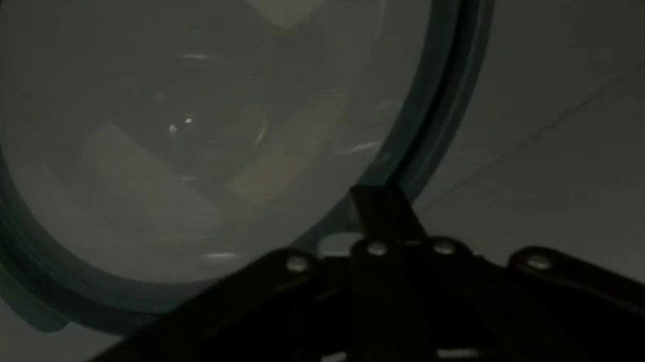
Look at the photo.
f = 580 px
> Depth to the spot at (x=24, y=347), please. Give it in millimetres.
Maybe 317 mm.
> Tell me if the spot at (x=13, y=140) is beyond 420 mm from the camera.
no
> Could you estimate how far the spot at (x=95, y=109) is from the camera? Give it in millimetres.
202 mm from the camera.
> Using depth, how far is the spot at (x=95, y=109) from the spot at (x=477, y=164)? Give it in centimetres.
I'd say 37.1 cm.
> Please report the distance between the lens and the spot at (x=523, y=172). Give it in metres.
0.470 m.
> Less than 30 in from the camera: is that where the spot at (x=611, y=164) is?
yes
